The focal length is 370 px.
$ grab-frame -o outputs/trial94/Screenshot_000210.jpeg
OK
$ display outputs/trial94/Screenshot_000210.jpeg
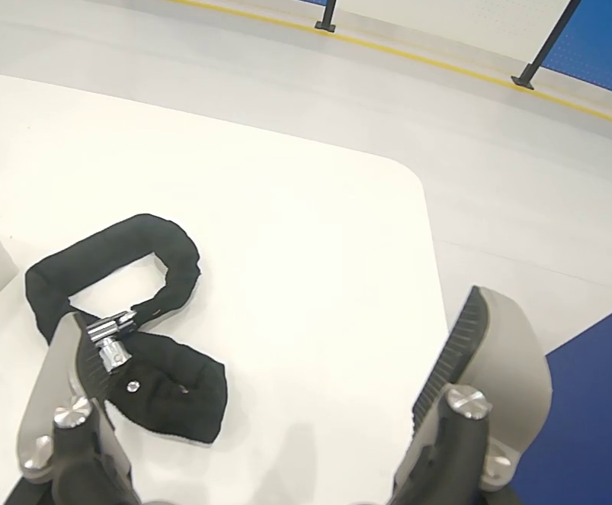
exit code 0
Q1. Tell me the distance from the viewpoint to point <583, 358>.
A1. About 441 mm.

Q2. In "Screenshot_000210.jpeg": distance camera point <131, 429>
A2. About 224 mm.

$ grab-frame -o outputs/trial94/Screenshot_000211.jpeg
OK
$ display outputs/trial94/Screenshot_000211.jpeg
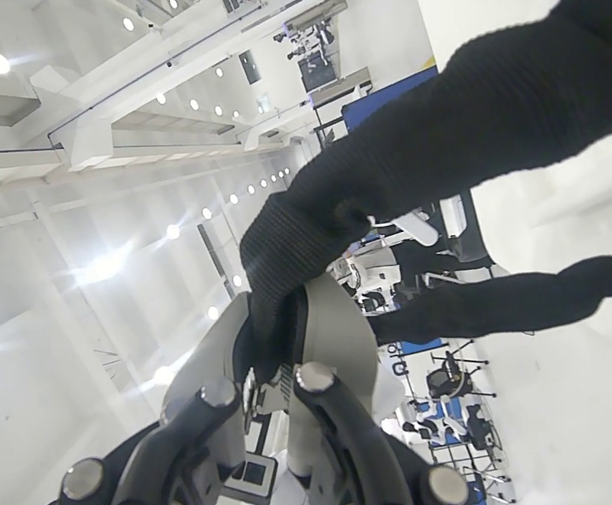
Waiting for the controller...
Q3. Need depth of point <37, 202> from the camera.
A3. About 4802 mm.

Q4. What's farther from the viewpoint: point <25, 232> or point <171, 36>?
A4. Point <171, 36>.

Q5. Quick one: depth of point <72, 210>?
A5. About 5274 mm.

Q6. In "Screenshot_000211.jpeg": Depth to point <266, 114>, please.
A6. About 8914 mm.

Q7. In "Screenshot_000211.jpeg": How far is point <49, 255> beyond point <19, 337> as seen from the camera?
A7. About 731 mm.

